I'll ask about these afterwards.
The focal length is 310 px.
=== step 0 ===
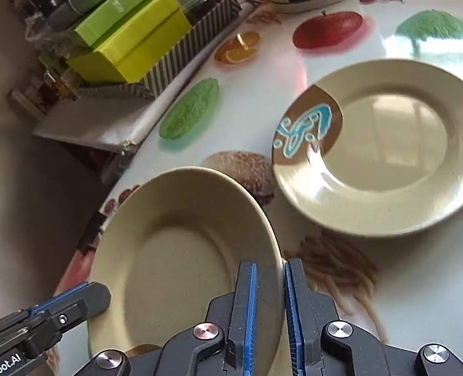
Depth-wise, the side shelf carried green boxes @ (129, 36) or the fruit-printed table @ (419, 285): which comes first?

The fruit-printed table

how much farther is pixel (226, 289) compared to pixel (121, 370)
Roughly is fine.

About 78mm

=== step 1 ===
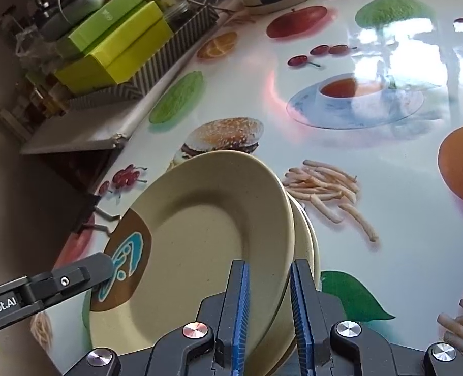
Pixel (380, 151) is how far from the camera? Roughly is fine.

About 178mm

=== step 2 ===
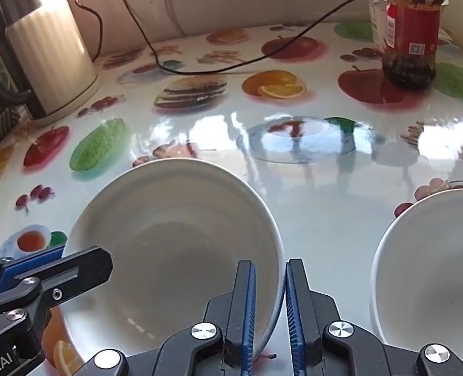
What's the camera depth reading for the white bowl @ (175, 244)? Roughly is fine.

About 161mm

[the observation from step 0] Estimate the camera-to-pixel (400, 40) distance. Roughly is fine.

About 236mm

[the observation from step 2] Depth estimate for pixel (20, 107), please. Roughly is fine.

About 524mm

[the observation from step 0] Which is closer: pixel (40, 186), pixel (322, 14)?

Pixel (322, 14)

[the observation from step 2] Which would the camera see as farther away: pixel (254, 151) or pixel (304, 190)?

Pixel (254, 151)

